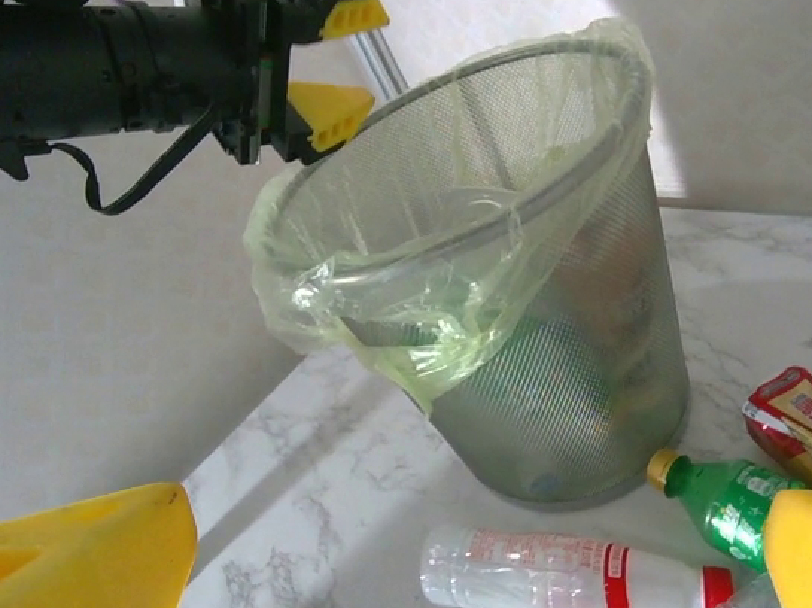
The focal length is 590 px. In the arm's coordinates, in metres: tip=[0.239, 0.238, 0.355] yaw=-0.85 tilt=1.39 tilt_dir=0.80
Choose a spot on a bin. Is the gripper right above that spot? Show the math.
Bin: pixel (596, 349)
Going straight down, the gripper lands: below the picture
Error right in the picture ≈ 0.007 m
Error up in the picture ≈ 0.208 m
Picture right, in the arm's axes = (cos(yaw), sin(yaw)) = (cos(-0.85), sin(-0.85)) = (0.660, -0.751)
Picture up, in the arm's axes = (-sin(yaw), cos(yaw)) = (0.751, 0.660)
Move = error right × picture right + error up × picture up = 0.007 × (0.660, -0.751) + 0.208 × (0.751, 0.660) = (0.161, 0.132) m
New position = tip + move = (0.239, 0.238) + (0.161, 0.132) = (0.400, 0.370) m
Length of the move = √(0.161² + 0.132²) = 0.208 m
Lined up (within 0.02 m)? 0.208 ≥ 0.02, so no
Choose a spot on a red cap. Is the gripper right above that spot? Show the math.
Red cap: pixel (718, 590)
Going straight down, the gripper lands: below the picture
Error right in the picture ≈ 0.031 m
Error up in the picture ≈ 0.127 m
Picture right, in the arm's axes = (cos(yaw), sin(yaw)) = (cos(-0.85), sin(-0.85)) = (0.660, -0.751)
Picture up, in the arm's axes = (-sin(yaw), cos(yaw)) = (0.751, 0.660)
Move = error right × picture right + error up × picture up = 0.031 × (0.660, -0.751) + 0.127 × (0.751, 0.660) = (0.116, 0.061) m
New position = tip + move = (0.239, 0.238) + (0.116, 0.061) = (0.355, 0.299) m
Length of the move = √(0.116² + 0.061²) = 0.131 m
Lined up (within 0.02 m)? 0.131 ≥ 0.02, so no
